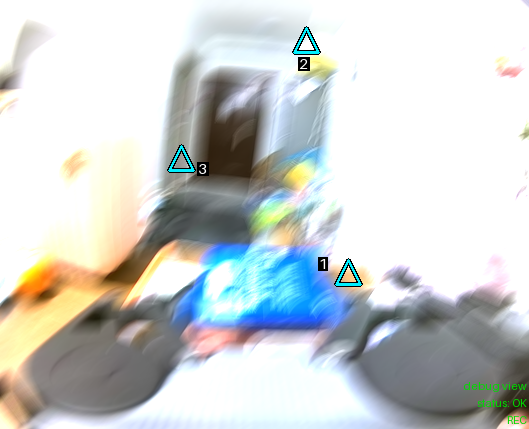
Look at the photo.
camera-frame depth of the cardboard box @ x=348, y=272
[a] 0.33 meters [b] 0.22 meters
a
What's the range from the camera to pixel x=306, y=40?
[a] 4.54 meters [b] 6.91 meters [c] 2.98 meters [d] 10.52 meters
c
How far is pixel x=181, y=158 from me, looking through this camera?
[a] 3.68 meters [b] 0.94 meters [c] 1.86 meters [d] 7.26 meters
a
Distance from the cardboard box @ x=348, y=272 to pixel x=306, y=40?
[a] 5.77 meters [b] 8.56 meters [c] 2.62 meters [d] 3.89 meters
d
